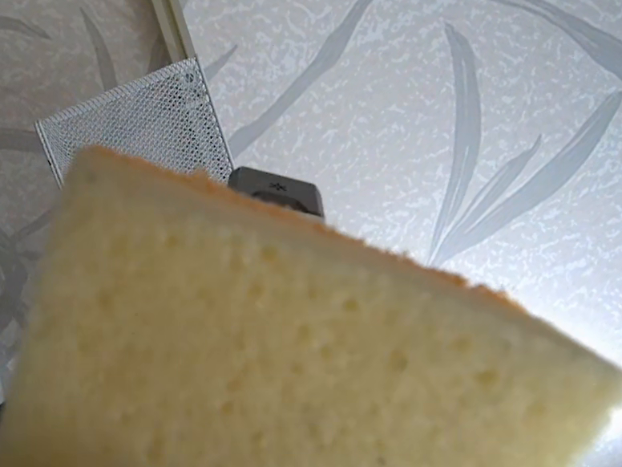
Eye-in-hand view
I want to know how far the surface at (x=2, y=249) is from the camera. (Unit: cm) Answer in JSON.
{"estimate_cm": 60.8}
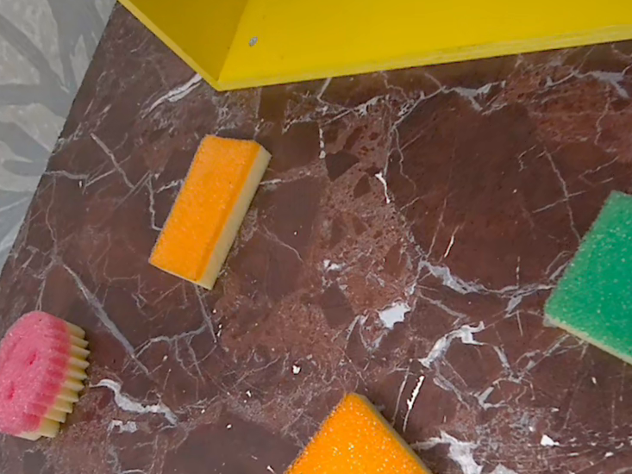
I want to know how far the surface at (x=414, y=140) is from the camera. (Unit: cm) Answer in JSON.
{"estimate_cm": 41.1}
